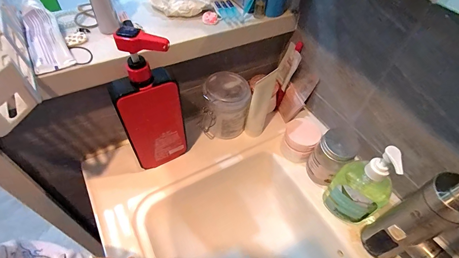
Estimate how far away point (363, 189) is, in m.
0.387
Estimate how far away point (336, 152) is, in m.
0.451
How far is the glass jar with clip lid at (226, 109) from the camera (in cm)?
54.3
